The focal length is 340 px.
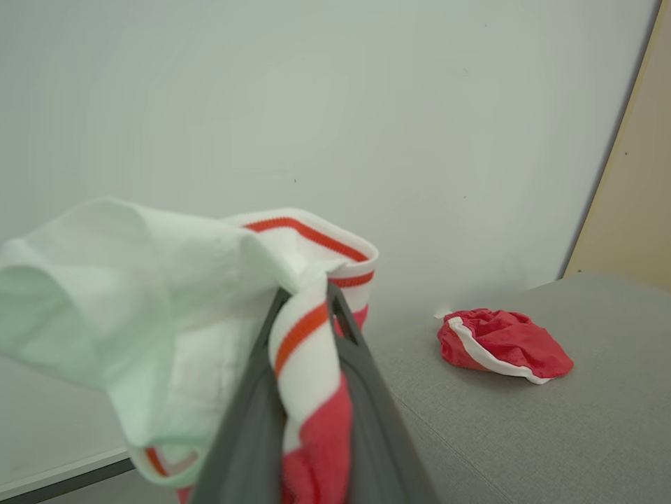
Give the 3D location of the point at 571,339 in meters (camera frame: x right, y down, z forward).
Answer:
(0.447, 0.168, 0.677)

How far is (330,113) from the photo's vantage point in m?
0.683

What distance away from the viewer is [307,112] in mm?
652

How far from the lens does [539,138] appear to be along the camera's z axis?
114.1 centimetres

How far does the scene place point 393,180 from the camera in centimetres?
84.2

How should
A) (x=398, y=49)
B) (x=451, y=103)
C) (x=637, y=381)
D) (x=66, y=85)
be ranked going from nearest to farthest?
(x=66, y=85), (x=637, y=381), (x=398, y=49), (x=451, y=103)

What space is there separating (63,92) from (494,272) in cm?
130.2

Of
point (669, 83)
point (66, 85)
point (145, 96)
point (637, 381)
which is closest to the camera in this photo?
point (66, 85)

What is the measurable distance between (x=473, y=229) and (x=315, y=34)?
74.6 centimetres

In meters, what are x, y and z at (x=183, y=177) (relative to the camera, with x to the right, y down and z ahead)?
(-0.256, -0.126, 0.556)

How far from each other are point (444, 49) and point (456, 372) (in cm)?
68.5

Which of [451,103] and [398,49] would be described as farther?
[451,103]

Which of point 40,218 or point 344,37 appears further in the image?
point 344,37

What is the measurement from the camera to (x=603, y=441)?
456mm

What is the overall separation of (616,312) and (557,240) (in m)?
0.784

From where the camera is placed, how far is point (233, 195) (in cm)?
61.9

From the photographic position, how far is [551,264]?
1558 millimetres

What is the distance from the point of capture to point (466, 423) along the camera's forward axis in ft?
1.604

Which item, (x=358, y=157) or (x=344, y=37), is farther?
(x=358, y=157)

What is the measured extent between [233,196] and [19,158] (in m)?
0.316

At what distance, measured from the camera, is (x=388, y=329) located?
3.342 ft

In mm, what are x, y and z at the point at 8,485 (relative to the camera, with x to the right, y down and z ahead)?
(-592, 425, 517)

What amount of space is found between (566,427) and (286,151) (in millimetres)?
620
